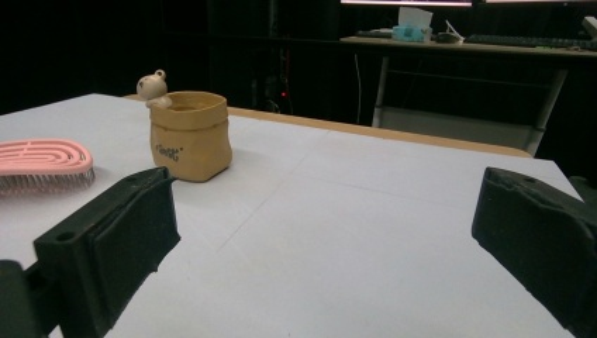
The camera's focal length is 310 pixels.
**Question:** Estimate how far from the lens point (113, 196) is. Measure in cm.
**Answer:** 7 centimetres

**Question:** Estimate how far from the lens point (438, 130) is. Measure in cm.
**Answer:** 167 centimetres

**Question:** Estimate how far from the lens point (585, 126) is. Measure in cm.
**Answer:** 148 centimetres

